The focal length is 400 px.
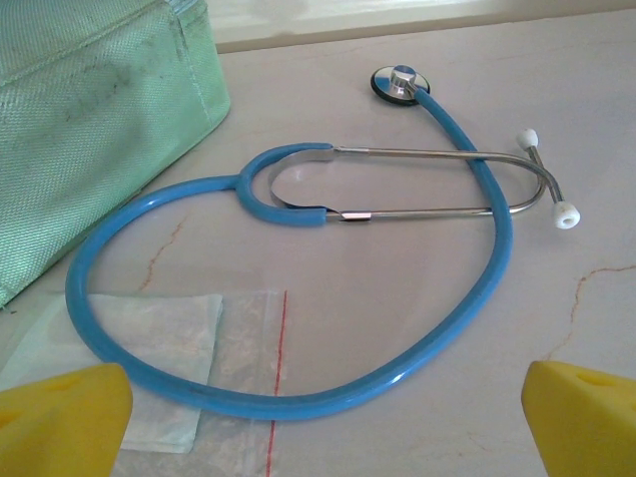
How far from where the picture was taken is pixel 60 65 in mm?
189

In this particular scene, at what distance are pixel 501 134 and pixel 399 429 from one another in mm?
205

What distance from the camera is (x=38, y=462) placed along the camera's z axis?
0.219ft

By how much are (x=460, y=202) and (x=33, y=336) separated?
225 millimetres

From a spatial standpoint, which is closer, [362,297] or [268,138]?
[362,297]

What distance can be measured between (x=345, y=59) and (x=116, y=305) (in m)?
0.280

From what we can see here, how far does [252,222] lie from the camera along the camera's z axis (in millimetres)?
222

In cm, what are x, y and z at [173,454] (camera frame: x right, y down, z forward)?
(-5.3, 8.0, 14.5)

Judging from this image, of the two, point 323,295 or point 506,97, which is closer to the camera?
point 323,295

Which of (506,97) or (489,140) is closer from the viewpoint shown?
(489,140)

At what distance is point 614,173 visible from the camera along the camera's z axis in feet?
0.764

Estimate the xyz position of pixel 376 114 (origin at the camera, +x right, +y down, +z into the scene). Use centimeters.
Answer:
(4.3, -9.1, 28.8)

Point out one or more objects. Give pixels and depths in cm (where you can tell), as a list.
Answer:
- blue stethoscope (297, 215): 21.6 cm
- clear plastic sleeve (177, 348)

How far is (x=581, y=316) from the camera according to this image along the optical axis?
17.3 cm

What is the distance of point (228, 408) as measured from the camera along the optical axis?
0.487ft

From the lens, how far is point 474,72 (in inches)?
12.65

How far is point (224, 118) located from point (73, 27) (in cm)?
11.2

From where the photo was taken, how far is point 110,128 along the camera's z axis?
219mm
